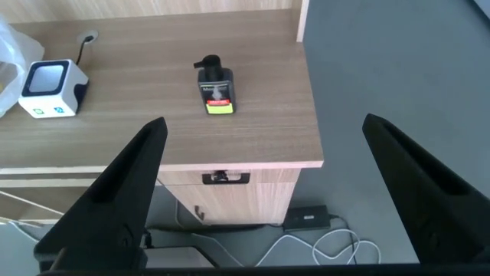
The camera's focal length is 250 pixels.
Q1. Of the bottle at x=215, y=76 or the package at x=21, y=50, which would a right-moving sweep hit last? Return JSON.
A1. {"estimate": "the bottle"}

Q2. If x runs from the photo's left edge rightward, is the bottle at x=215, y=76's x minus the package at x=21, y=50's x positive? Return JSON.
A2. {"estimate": "yes"}

